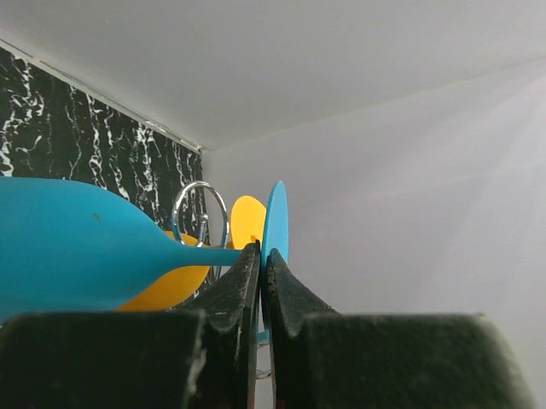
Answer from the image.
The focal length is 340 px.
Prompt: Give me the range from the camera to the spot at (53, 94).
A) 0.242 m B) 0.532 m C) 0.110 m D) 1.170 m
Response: B)

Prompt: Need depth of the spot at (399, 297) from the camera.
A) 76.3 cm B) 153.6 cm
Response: A)

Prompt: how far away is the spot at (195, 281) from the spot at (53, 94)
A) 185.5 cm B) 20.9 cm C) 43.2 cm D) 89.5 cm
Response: C)

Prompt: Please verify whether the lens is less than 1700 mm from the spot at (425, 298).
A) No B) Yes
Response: B)

